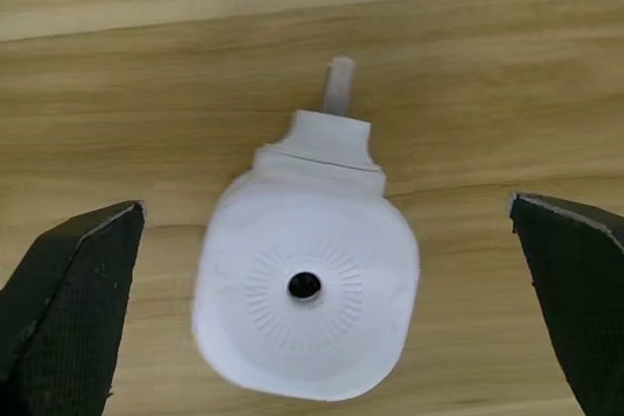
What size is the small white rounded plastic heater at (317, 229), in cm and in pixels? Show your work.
Real span ≈ 9.6 cm
Opposite edges: (284, 395), (351, 61)
Span in the image = √((351 − 284)² + (395 − 61)²) = 341 px
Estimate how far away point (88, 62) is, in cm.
16.0
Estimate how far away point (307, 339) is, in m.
0.121
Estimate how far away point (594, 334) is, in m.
0.077
